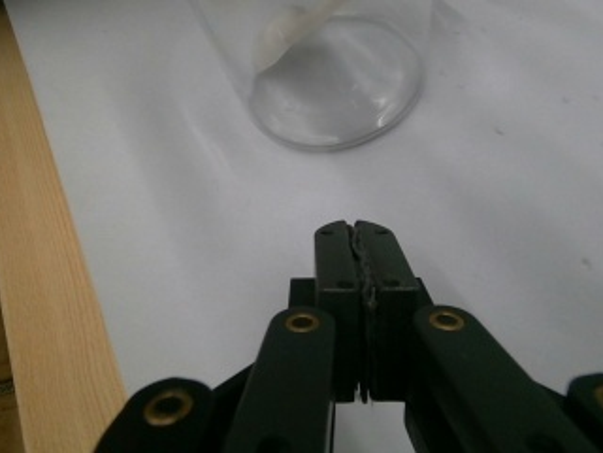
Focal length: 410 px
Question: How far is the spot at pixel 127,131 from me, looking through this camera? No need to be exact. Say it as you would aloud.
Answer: Seven inches

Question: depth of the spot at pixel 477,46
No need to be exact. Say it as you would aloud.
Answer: Seven inches

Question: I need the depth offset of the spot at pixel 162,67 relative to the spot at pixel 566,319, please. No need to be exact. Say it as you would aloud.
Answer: Three inches

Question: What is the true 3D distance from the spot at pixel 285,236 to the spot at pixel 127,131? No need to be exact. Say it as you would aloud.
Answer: Four inches

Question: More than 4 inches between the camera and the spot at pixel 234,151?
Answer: Yep

